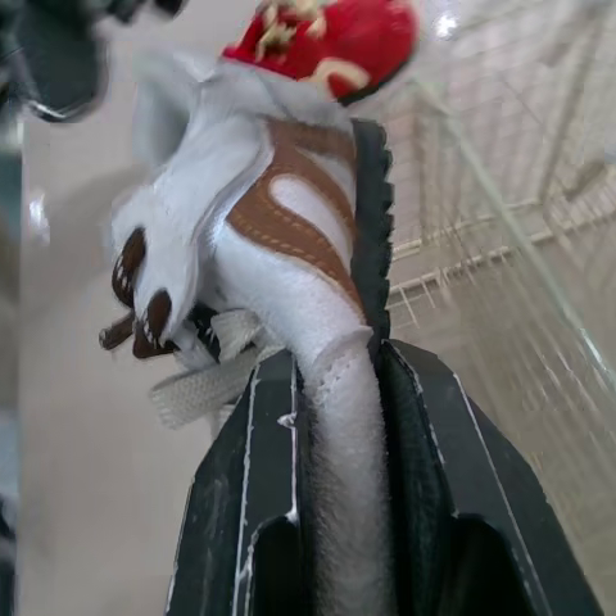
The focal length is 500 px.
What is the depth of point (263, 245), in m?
0.091
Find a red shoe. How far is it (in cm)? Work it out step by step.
Location: (345, 45)
Edge pixels: (223, 52), (412, 52)
Size in the image = 412 - 223 = 189 px
Actual size ≈ 13.4 cm
Depth = focal length × actual size / size in the image = 500 × 13.4 / 189 = 35.4 cm
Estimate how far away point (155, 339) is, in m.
0.108
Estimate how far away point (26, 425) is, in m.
0.311
